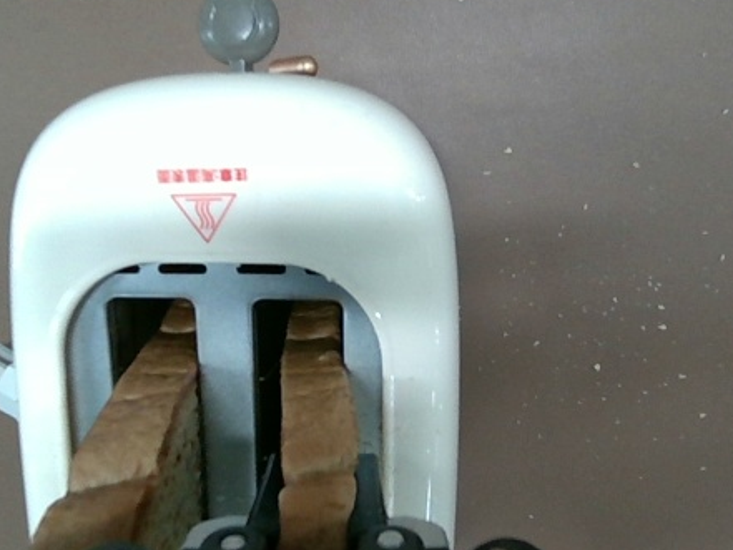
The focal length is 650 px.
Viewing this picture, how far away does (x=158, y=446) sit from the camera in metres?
0.148

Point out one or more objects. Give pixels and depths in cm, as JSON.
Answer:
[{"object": "bread slice", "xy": [321, 422], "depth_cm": 15.3}]

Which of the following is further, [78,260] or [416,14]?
[416,14]

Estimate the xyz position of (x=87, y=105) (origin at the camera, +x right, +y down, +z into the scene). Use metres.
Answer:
(-0.077, -0.047, 0.174)

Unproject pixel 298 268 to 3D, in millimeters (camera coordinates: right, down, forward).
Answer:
(-18, -2, 174)

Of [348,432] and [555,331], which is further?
[555,331]

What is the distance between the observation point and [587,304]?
0.332 metres

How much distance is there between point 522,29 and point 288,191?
196 mm

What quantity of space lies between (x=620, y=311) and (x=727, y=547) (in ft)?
0.484

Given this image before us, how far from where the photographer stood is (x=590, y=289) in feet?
1.084

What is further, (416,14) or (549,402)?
(549,402)

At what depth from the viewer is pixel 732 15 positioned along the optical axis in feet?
0.984

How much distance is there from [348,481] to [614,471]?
10.23 inches

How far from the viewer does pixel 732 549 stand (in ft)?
1.166

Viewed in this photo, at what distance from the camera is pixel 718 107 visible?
309mm

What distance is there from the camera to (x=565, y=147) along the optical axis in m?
0.317

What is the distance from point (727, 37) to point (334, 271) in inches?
9.87

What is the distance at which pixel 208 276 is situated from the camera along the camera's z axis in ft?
0.577
